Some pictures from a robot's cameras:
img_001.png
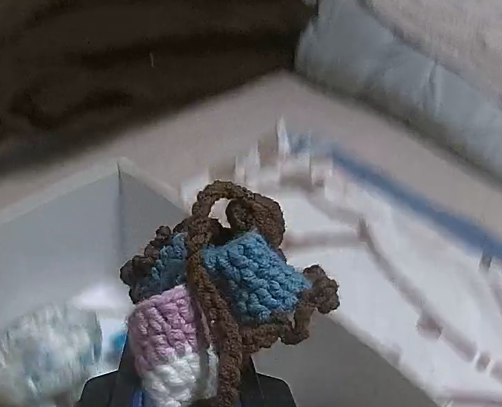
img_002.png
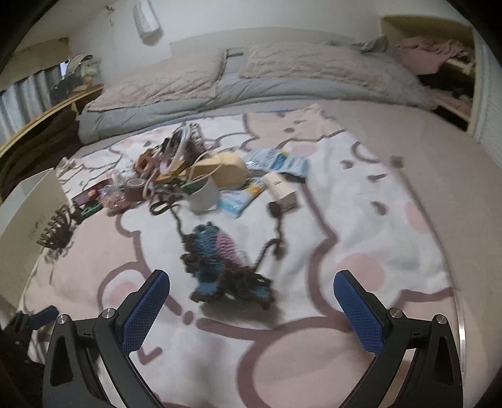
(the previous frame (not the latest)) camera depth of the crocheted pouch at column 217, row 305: 4 inches.
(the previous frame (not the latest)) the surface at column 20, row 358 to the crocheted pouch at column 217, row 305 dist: 8 inches.
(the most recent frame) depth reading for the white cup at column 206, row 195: 9 inches.
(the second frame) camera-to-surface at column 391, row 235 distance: 7 inches.
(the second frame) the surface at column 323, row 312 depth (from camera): 5 inches.
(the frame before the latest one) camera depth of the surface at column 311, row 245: 17 inches.
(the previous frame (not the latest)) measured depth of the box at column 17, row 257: 10 inches.
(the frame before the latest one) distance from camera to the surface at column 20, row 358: 9 inches.
